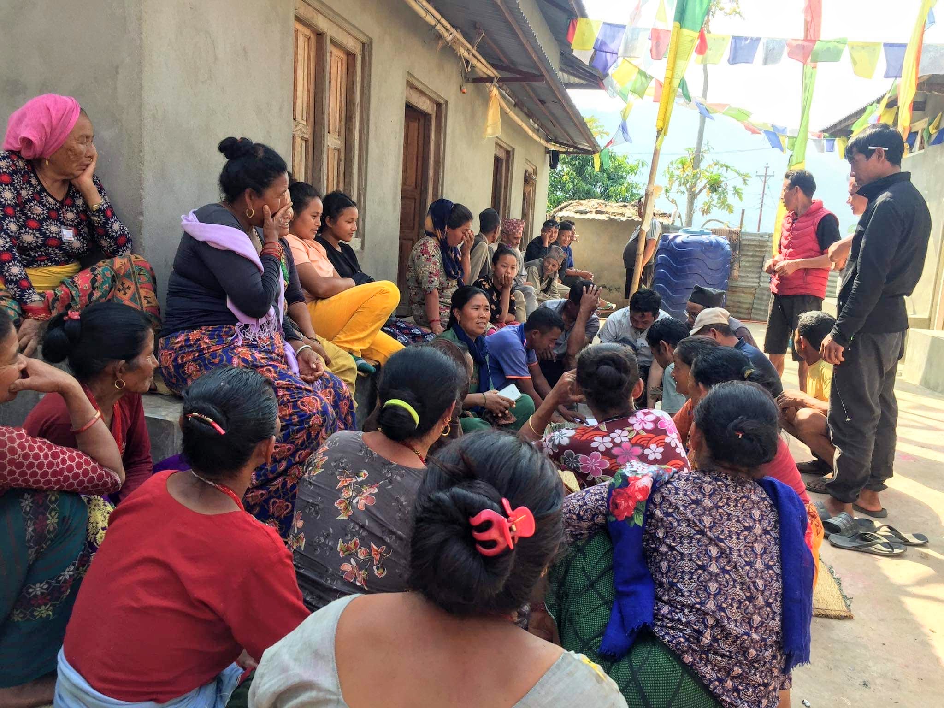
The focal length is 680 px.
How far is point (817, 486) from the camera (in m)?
4.33
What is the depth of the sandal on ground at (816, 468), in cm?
456.2
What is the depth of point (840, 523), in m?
3.79
